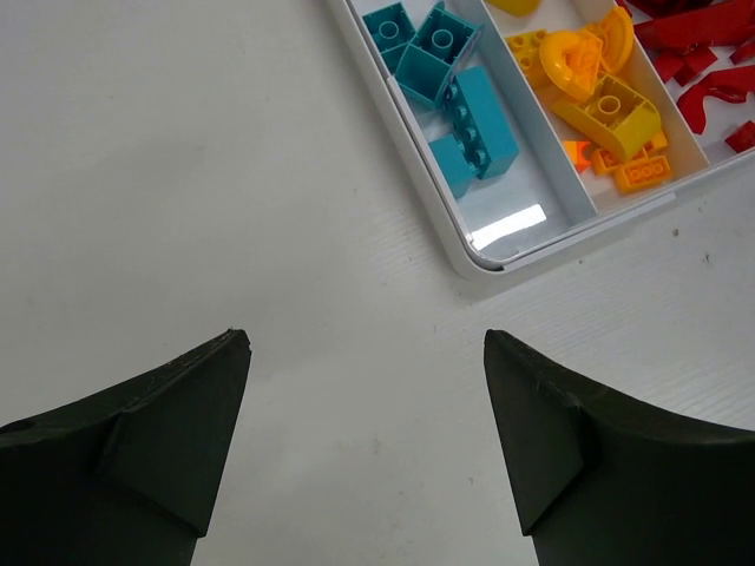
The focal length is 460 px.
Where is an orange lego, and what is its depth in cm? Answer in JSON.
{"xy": [643, 173], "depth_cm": 30.2}
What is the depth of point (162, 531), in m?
0.09
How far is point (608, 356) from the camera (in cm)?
30.5
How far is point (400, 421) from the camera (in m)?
0.30
